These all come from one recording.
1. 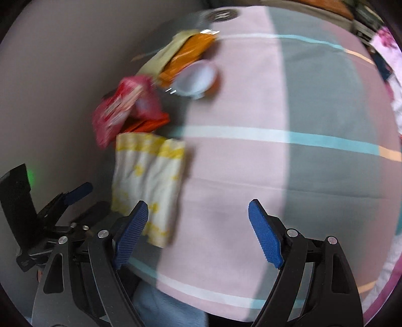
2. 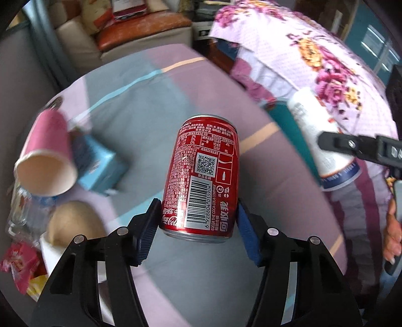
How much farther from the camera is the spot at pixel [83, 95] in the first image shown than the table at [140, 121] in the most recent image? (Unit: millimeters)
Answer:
76 mm
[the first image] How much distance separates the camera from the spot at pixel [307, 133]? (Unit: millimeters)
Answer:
148 mm
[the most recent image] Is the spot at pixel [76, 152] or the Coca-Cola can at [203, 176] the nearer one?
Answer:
the Coca-Cola can at [203, 176]
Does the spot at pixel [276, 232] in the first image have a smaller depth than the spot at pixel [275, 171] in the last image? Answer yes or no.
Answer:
yes
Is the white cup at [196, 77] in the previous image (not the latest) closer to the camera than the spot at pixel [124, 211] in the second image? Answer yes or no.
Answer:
no
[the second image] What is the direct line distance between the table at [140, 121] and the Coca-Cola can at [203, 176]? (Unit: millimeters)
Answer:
148 mm
